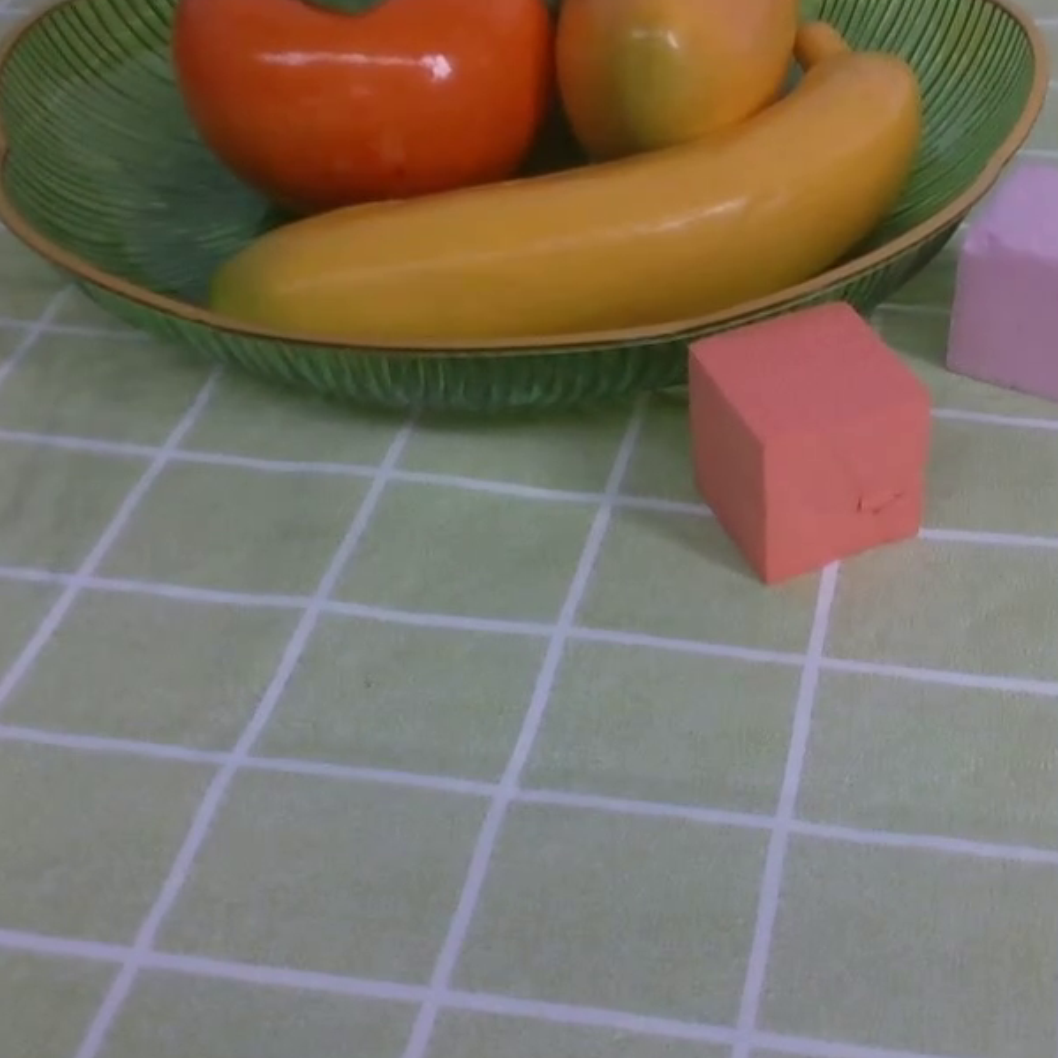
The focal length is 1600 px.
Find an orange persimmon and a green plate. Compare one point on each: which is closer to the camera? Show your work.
Orange persimmon: at (359, 32), depth ≈ 34.8 cm
Green plate: at (117, 195), depth ≈ 38.8 cm
Comparison: 34.8 < 38.8
Closer to the camera: orange persimmon
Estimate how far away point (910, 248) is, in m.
0.33
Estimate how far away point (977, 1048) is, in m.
0.24
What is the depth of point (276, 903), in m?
0.26
